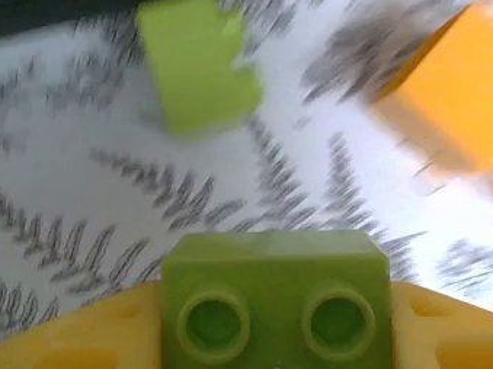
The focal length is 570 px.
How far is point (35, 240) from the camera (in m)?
0.15
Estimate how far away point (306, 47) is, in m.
0.17
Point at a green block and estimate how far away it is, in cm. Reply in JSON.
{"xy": [275, 311], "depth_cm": 7.5}
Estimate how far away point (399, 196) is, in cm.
16.2
